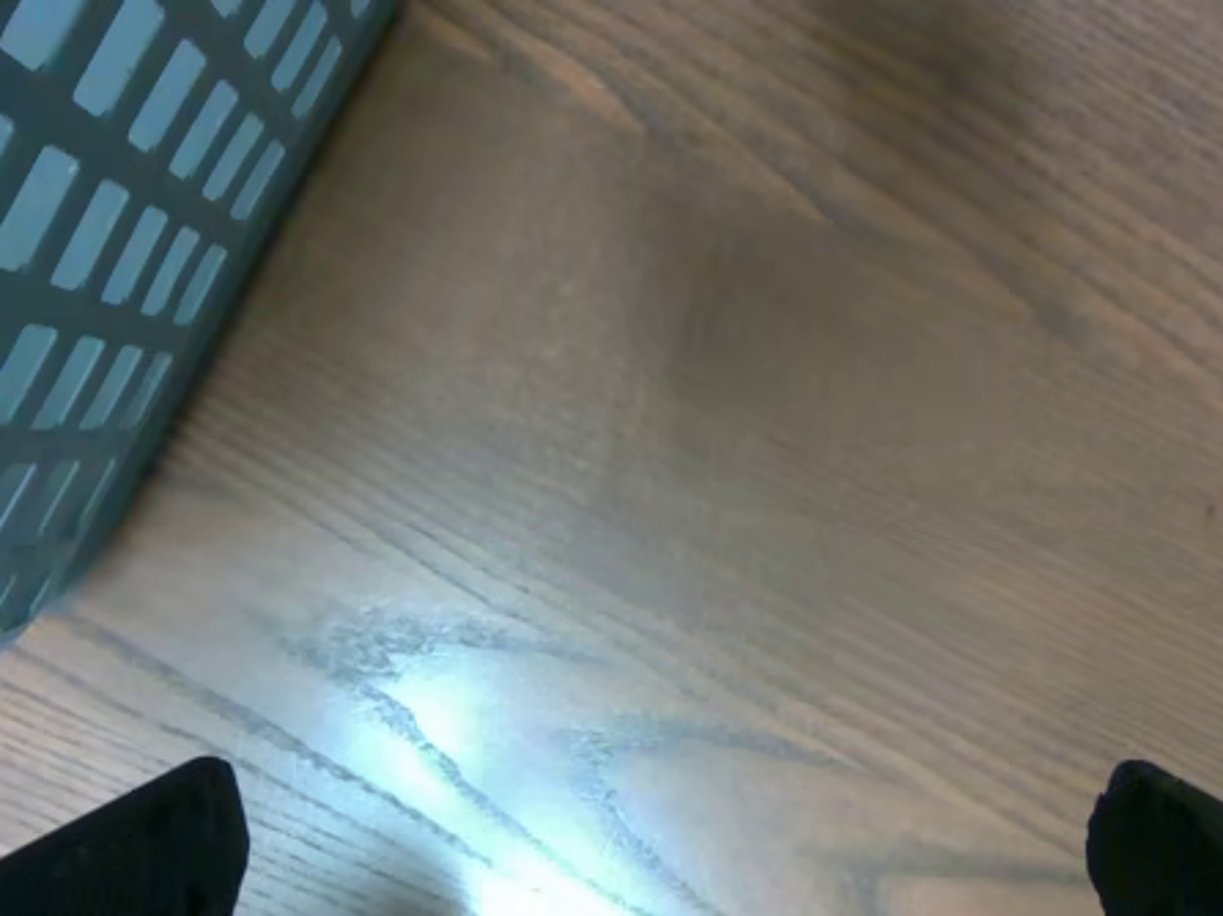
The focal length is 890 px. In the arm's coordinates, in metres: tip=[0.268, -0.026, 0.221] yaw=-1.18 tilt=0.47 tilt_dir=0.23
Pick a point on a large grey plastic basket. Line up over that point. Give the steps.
Large grey plastic basket: pixel (45, 149)
Where the gripper would land: (608, 591)
Offset right in the image ≈ -0.115 m
Offset up in the image ≈ 0.101 m
Image right, in the arm's axes = (cos(yaw), sin(yaw)) = (cos(-1.18), sin(-1.18)) = (0.381, -0.925)
Image up, in the arm's axes = (-sin(yaw), cos(yaw)) = (0.925, 0.381)
Move = offset right × image right + offset up × image up = -0.115 × (0.381, -0.925) + 0.101 × (0.925, 0.381) = (0.050, 0.145) m
Target = tip + move = (0.268, -0.026) + (0.050, 0.145) = (0.318, 0.119) m
Distance to move = √(0.050² + 0.145²) = 0.153 m
Lined up before the move (within 0.02 m)? 0.153 ≥ 0.02, so no
